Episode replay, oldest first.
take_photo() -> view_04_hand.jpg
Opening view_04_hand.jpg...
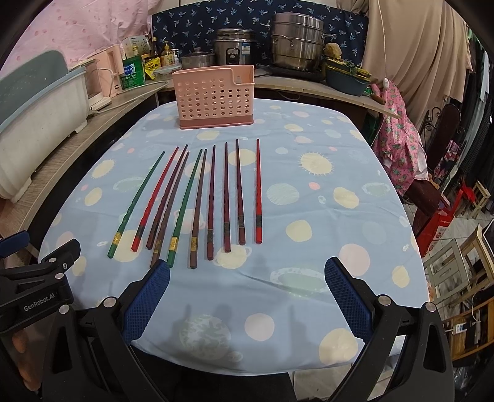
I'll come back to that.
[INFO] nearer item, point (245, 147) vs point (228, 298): point (228, 298)
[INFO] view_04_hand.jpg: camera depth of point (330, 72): 67 cm
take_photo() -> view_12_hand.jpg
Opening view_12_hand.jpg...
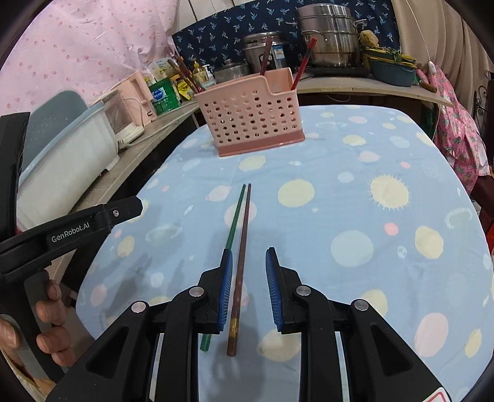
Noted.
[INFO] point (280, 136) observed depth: 35 cm
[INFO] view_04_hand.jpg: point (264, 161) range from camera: 34 cm
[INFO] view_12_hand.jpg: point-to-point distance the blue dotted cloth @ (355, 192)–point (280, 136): 19 cm
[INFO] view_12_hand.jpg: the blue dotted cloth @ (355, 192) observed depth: 23 cm
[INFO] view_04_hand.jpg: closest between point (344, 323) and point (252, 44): point (344, 323)
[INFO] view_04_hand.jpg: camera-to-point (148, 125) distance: 46 cm
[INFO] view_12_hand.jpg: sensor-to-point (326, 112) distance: 43 cm
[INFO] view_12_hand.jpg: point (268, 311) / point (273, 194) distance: 16 cm
